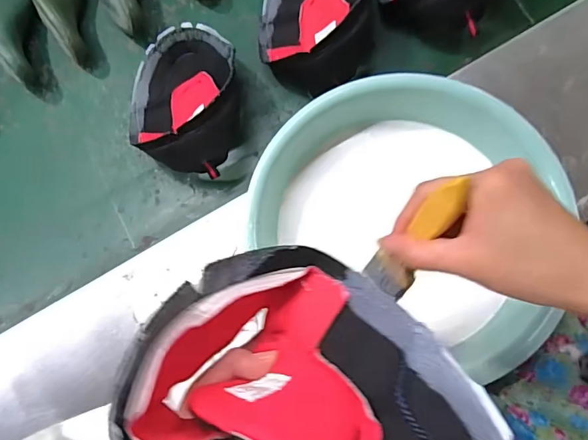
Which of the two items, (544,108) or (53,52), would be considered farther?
(53,52)

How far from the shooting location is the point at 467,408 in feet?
0.84

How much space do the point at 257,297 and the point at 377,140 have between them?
0.28 m

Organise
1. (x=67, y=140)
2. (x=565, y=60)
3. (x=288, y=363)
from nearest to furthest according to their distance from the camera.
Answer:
(x=288, y=363)
(x=565, y=60)
(x=67, y=140)

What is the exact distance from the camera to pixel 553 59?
583 mm

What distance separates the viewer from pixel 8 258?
621 mm

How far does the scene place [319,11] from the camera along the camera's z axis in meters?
0.61

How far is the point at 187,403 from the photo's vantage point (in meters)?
0.27

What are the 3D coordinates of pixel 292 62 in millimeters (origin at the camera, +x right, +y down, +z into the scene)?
(-3, -194, 562)

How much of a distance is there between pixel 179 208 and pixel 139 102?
6.30 inches

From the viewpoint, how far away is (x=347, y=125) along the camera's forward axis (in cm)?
50.8

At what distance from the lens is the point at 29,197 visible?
2.058 ft

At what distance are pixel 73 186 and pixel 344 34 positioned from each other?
41.6 centimetres

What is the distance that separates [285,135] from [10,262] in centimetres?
43.6

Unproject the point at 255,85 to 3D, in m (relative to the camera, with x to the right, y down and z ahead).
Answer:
(-0.054, -0.187, 0.631)

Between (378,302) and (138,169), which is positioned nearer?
(378,302)

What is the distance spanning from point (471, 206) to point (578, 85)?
1.401 ft

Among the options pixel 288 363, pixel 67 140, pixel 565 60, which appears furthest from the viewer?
pixel 67 140

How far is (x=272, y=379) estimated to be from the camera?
28.7 cm

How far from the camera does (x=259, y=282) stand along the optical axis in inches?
11.71

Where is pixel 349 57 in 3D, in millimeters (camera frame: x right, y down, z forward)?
(67, -199, 559)

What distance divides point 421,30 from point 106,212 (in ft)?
1.59

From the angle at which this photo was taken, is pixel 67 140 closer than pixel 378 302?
No
